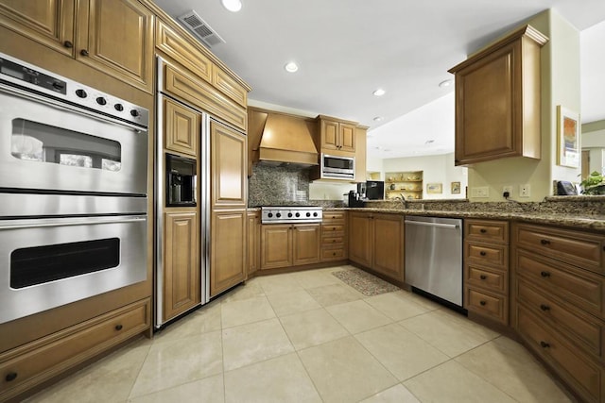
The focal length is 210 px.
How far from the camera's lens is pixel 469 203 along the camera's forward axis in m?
2.15

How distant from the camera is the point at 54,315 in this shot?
103cm

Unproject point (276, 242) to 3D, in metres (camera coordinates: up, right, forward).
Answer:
(-0.56, -0.36, 2.84)

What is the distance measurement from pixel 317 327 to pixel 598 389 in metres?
1.37

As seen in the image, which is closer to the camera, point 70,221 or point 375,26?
point 70,221

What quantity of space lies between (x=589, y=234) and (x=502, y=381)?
868mm

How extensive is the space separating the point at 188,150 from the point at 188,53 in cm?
80

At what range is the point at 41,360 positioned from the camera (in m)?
0.99

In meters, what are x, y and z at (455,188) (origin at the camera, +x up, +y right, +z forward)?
(0.48, 5.55, 7.47)

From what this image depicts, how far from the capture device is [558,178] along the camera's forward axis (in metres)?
1.70

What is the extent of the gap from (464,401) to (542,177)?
71.8 inches

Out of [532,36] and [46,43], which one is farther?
[532,36]

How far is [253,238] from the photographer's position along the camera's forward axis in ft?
8.91

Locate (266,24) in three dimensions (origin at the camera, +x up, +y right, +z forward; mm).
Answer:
(1588, -325, 1835)

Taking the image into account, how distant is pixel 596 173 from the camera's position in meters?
1.52

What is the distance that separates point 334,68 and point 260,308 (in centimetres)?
274

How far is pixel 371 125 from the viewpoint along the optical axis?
415 cm

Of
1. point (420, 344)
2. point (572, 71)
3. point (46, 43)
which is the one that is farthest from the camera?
point (572, 71)

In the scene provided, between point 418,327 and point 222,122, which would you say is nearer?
point 418,327

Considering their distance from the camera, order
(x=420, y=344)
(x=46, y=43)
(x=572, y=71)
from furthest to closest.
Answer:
(x=572, y=71)
(x=420, y=344)
(x=46, y=43)

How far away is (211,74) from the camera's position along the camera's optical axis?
190 centimetres

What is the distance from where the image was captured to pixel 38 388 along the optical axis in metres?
1.02

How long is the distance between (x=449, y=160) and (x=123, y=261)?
9205mm
